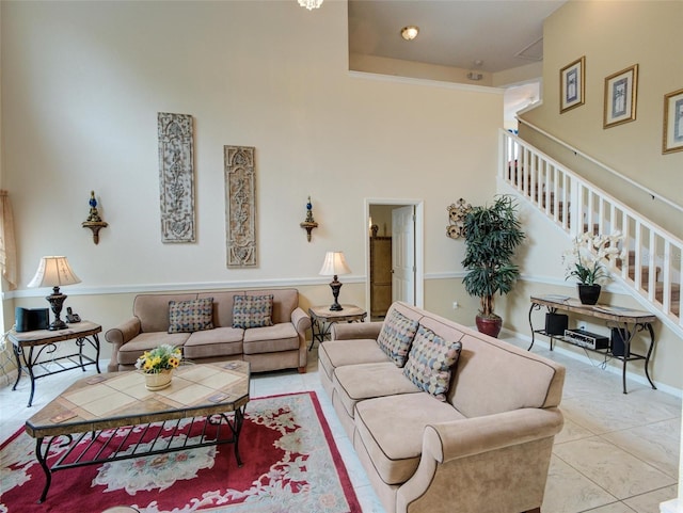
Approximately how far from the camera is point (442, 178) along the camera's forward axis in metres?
5.05

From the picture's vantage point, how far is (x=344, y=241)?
4617 millimetres

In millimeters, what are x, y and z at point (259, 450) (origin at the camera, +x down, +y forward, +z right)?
(1366, 2234, -574)

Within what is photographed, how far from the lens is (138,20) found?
3.95m

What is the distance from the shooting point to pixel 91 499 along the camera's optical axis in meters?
1.82

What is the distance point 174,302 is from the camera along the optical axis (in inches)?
150

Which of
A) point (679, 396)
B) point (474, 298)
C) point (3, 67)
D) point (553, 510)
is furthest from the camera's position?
point (474, 298)

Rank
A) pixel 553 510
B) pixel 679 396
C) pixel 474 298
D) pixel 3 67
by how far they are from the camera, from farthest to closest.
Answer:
pixel 474 298 → pixel 3 67 → pixel 679 396 → pixel 553 510

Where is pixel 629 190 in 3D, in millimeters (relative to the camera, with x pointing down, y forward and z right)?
(-860, 4129, 3739)

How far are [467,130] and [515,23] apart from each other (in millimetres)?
2154

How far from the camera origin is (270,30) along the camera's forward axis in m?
4.29

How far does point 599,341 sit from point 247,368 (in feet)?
11.6

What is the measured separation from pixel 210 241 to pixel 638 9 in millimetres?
6117

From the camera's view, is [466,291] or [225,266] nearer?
[225,266]

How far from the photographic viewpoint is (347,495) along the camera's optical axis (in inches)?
72.2

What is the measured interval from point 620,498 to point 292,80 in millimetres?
5125

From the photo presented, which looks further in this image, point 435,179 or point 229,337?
point 435,179

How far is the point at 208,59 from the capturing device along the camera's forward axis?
4.13 m

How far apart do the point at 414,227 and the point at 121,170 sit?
161 inches

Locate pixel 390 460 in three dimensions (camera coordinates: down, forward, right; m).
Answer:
(0.96, 1.50, 0.23)

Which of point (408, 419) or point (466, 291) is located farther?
point (466, 291)

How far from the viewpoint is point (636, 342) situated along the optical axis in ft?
11.0

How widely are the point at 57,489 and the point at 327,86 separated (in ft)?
15.9
